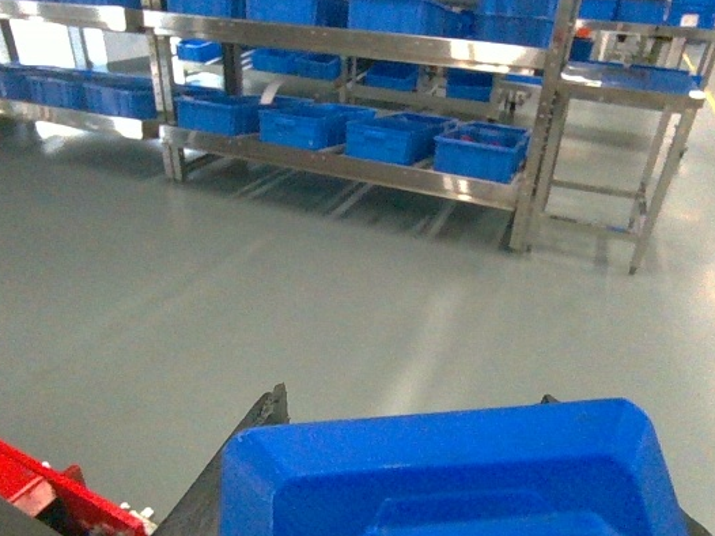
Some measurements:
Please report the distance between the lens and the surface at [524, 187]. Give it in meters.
2.480 m

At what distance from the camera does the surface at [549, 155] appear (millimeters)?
2403 mm

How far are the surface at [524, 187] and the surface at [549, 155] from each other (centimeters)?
17.1 cm

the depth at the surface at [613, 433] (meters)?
0.060 m

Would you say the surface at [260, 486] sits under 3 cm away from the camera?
no

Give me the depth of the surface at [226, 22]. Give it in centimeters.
254.2 cm

